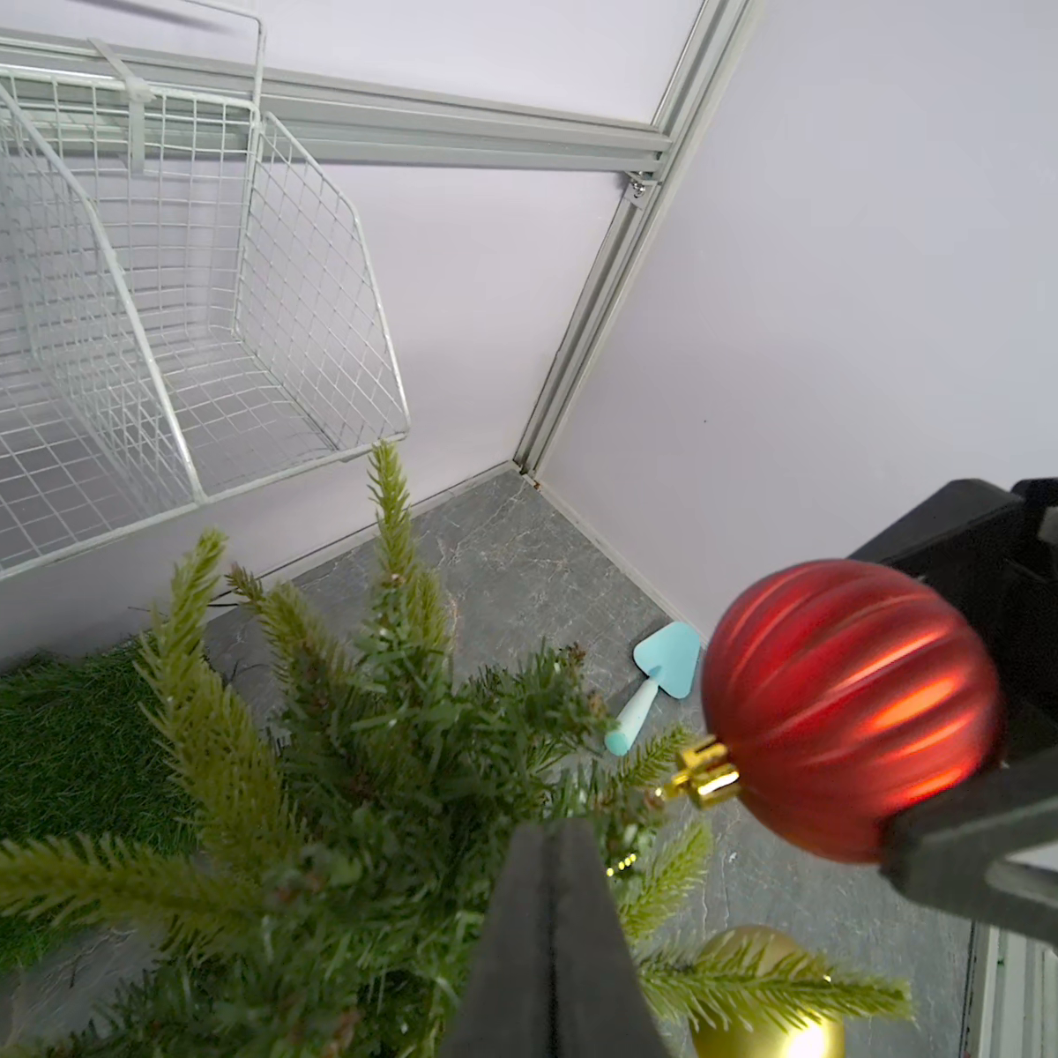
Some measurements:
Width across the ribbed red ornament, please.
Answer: Roughly 4.9 cm.
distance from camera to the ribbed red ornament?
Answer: Roughly 10.1 cm from the viewpoint.
